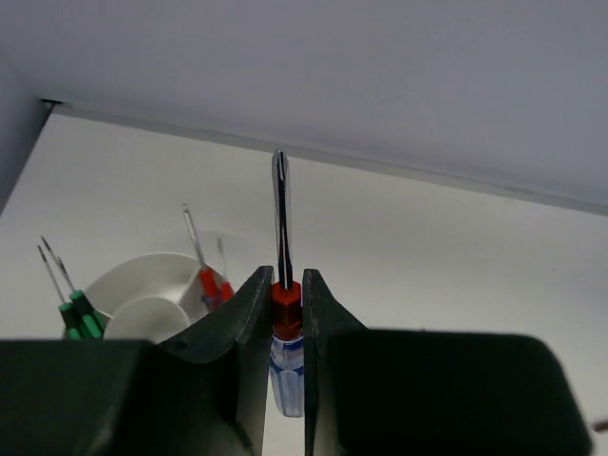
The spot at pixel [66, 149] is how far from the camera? 45.3 centimeters
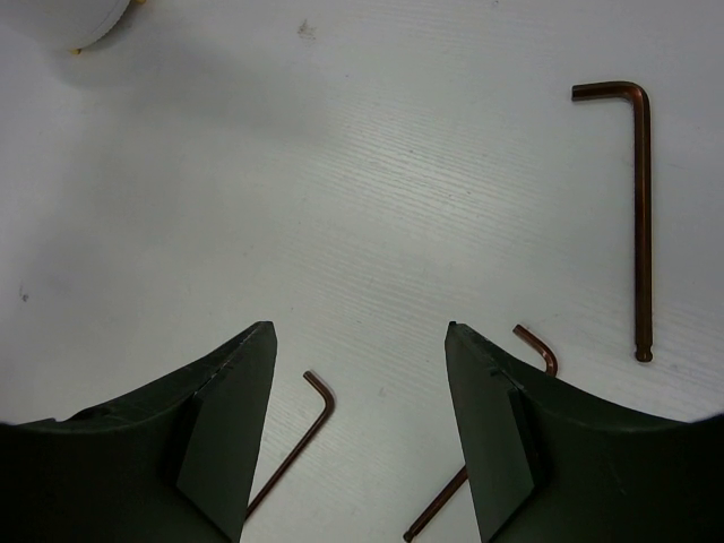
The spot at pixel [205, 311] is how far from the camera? 34.1 centimeters
